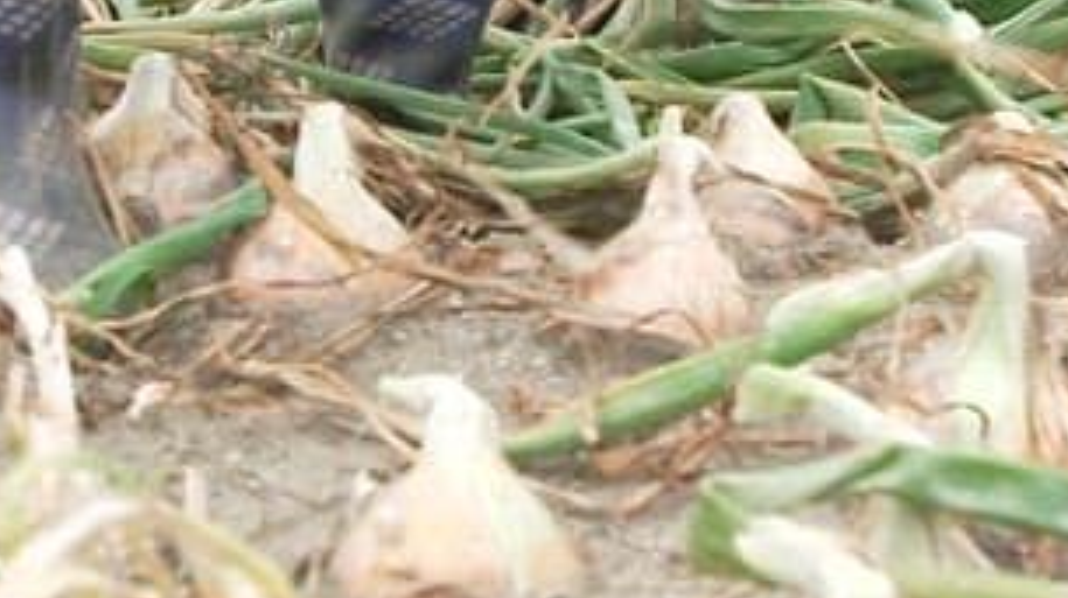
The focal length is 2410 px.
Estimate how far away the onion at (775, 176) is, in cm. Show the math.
Edges: (713, 105), (816, 233)
True size ≈ 9.2 cm
Size in pixels = √((816 - 713)² + (233 - 105)²) = 164 px
Depth = focal length · true size / size in pixels = 2410 · 9.2 / 164 = 135.2 cm
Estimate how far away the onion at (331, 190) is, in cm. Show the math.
Edges: (323, 101), (323, 301)
True size ≈ 10.8 cm
Size in pixels = 301 - 101 = 200 px
Depth = focal length · true size / size in pixels = 2410 · 10.8 / 200 = 130.1 cm
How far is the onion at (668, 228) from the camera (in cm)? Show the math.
Edges: (674, 108), (674, 341)
True size ≈ 11.8 cm
Size in pixels = 341 - 108 = 233 px
Depth = focal length · true size / size in pixels = 2410 · 11.8 / 233 = 122.1 cm
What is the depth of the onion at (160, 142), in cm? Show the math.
Edges: (132, 61), (205, 209)
True size ≈ 9.7 cm
Size in pixels = √((205 - 132)² + (209 - 61)²) = 165 px
Depth = focal length · true size / size in pixels = 2410 · 9.7 / 165 = 141.7 cm
